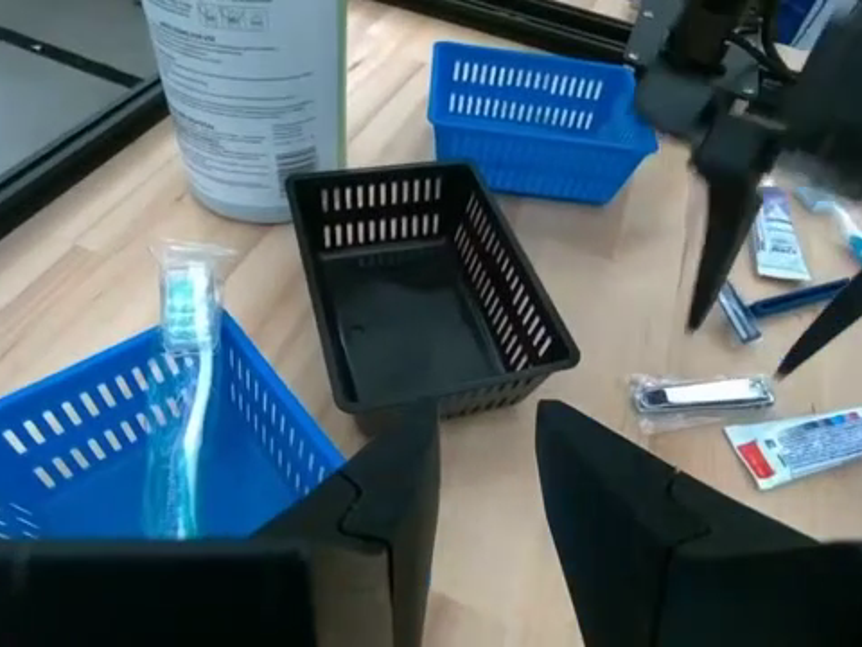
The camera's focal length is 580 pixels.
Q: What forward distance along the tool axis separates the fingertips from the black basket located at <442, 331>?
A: ~21.3 centimetres
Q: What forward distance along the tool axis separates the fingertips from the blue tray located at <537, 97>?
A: ~40.8 centimetres
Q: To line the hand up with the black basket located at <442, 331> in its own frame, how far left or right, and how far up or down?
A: Left 0.8 centimetres, down 5.8 centimetres
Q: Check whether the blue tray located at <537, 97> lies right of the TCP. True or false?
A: True
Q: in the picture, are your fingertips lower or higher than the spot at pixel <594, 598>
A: Higher
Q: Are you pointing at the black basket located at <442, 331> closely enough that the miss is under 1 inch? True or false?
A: False
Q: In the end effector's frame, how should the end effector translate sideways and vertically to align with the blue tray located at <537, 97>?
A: Right 6.9 centimetres, up 7.1 centimetres
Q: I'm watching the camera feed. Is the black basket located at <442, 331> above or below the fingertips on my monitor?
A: Above
